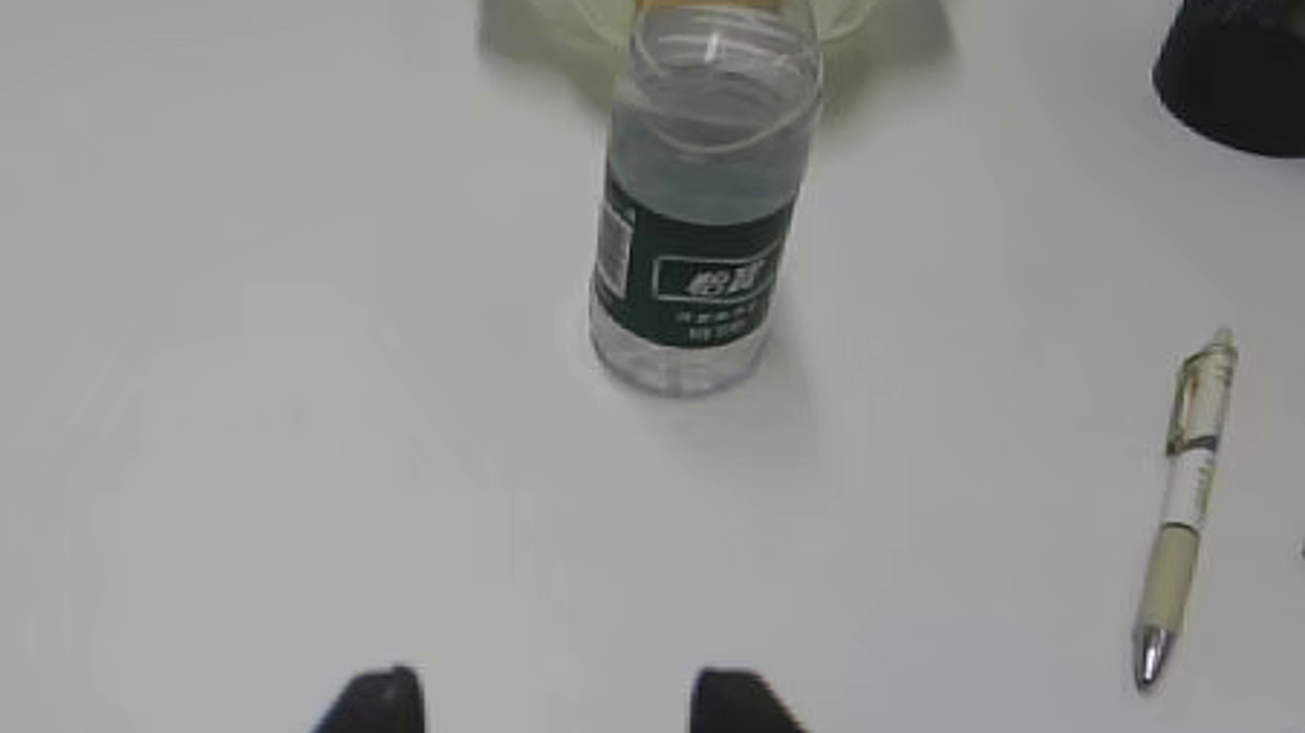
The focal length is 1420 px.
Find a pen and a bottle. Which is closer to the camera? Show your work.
Pen: at (1202, 388), depth ≈ 44.7 cm
Bottle: at (714, 111), depth ≈ 37.2 cm
Depths: 37.2 < 44.7
Closer to the camera: bottle
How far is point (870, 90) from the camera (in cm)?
56.5
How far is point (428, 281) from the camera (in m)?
0.486
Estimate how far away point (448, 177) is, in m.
0.524
